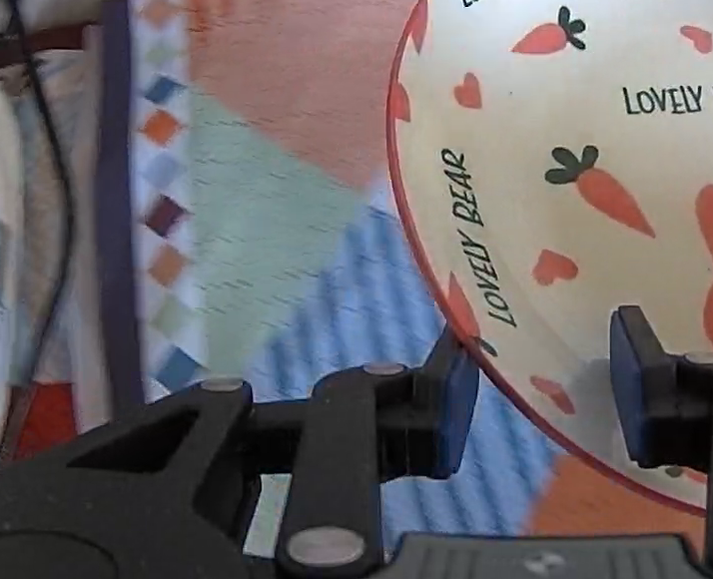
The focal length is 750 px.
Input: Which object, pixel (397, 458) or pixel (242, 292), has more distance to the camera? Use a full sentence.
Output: Given pixel (397, 458) and pixel (242, 292), the farther one from the lens is pixel (242, 292).
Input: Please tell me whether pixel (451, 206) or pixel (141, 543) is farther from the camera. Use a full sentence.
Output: Of pixel (451, 206) and pixel (141, 543), the more distant from the viewpoint is pixel (451, 206).
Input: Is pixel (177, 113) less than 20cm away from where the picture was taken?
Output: no
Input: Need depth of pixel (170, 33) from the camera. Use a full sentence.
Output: Relative to the camera, pixel (170, 33) sits at a depth of 36.4cm.
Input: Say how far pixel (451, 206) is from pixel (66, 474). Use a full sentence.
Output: The distance separating pixel (451, 206) and pixel (66, 474) is roughly 11.0cm.
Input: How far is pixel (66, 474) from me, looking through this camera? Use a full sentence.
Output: The camera sees pixel (66, 474) at a depth of 7.8cm.
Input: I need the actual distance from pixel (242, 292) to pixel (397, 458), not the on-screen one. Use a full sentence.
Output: The Euclidean distance from pixel (242, 292) to pixel (397, 458) measures 21.3cm.
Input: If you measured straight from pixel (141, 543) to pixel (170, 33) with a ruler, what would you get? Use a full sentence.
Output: Pixel (170, 33) lies at a distance from pixel (141, 543) of about 34.2cm.
